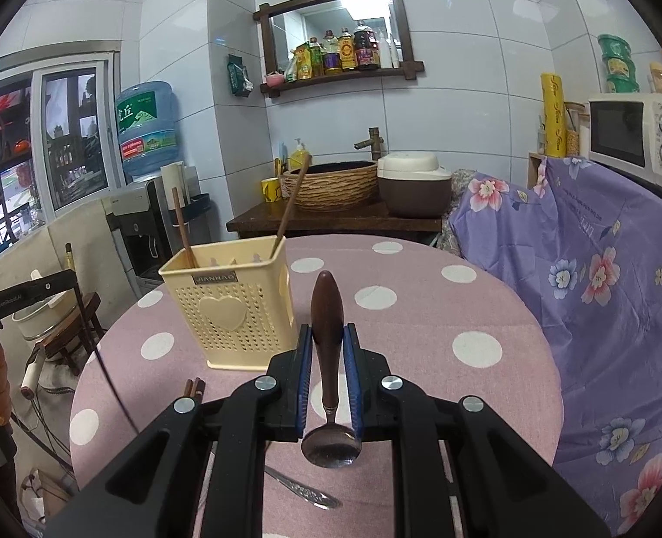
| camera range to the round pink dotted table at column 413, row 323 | 37.1 centimetres |
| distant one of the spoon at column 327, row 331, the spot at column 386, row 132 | the spot at column 386, row 132 |
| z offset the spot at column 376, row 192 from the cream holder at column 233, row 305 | 66.1 centimetres |
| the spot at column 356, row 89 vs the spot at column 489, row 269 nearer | the spot at column 489, row 269 |
